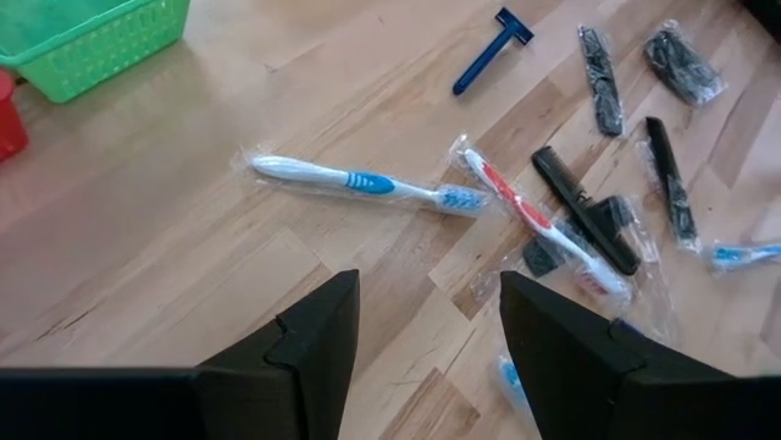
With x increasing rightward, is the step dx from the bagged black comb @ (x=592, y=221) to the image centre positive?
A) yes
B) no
B)
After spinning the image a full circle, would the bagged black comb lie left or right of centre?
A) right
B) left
A)
